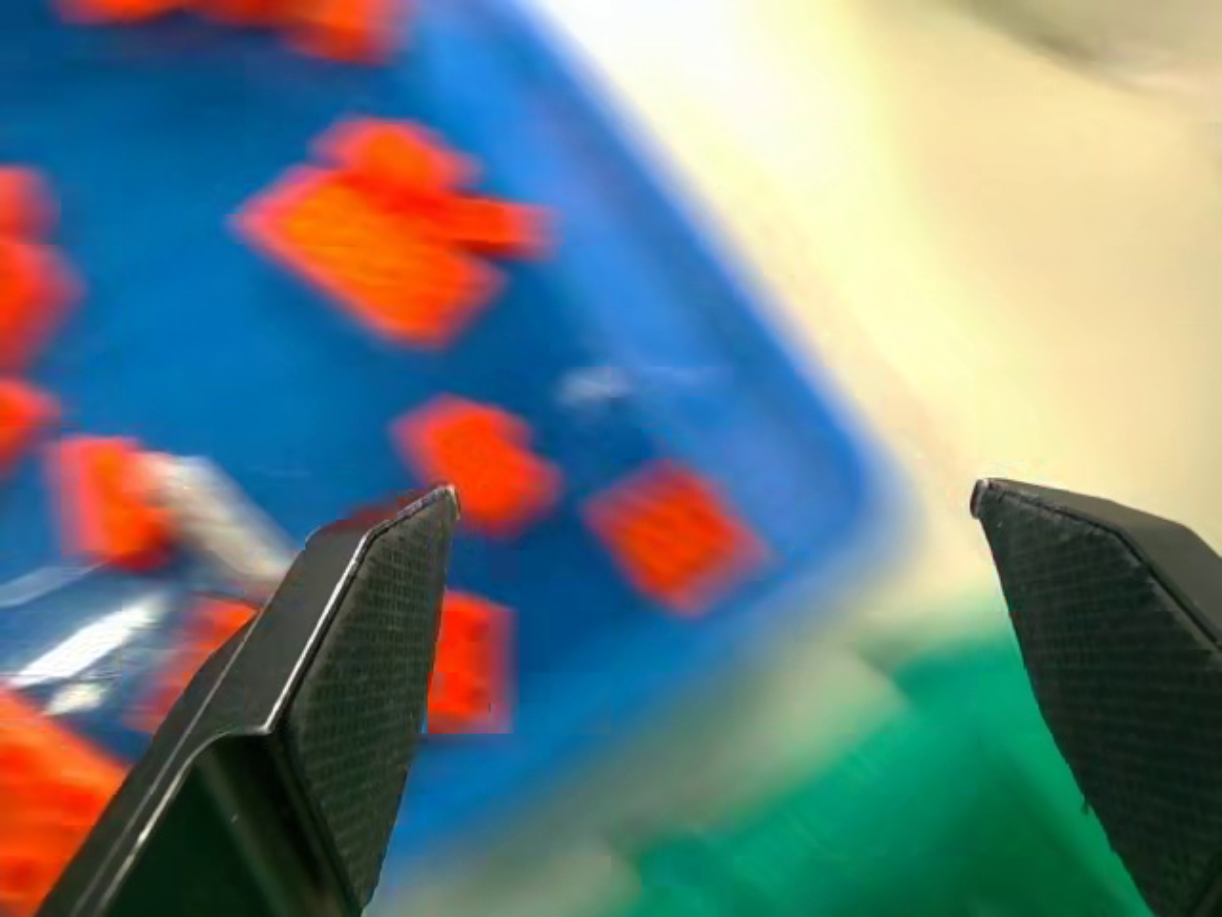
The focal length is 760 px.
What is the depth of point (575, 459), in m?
0.20
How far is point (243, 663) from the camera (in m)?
0.06
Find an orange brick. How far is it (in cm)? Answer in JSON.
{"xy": [663, 524], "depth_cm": 19.8}
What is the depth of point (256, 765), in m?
0.06
